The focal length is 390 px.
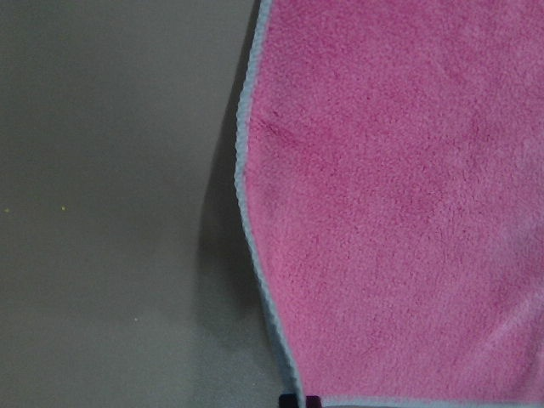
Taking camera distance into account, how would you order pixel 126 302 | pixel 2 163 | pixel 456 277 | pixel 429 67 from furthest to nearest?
pixel 456 277 → pixel 429 67 → pixel 126 302 → pixel 2 163

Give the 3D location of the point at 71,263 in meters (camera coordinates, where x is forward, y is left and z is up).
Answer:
(0.164, 0.083, -0.024)

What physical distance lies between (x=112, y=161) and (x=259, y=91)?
0.226 ft

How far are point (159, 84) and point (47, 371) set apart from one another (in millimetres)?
131

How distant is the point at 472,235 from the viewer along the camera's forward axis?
0.215 m

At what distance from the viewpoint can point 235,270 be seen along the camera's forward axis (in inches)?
7.22

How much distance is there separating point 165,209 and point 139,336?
58 millimetres

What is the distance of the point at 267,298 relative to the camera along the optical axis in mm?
182

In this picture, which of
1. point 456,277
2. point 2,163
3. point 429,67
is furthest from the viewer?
point 456,277

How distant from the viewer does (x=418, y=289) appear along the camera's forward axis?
20.8 centimetres

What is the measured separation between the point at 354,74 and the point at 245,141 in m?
0.060

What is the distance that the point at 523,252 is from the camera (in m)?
0.226

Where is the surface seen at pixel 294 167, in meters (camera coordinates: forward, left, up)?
(0.177, -0.010, 0.017)

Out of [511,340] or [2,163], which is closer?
[2,163]

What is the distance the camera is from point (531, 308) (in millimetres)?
234

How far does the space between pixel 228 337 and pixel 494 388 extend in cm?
16.4

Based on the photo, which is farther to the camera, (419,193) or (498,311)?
(498,311)

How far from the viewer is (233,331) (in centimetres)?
18.8

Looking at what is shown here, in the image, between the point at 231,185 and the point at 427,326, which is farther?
the point at 427,326

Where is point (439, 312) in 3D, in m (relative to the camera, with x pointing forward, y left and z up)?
(0.214, -0.091, -0.058)

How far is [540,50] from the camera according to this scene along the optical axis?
8.25 inches

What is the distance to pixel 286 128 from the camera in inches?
6.95

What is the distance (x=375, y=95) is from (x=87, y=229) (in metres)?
0.142
